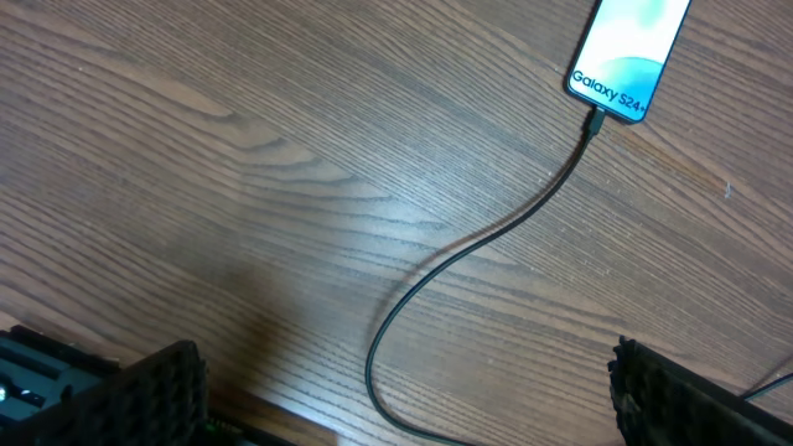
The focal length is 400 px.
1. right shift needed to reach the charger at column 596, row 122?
yes
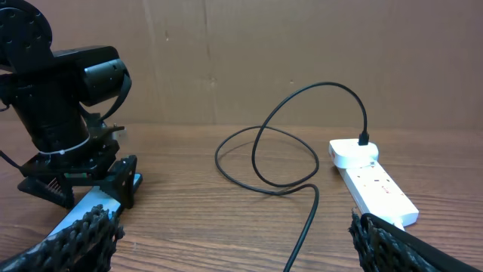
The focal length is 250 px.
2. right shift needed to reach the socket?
yes
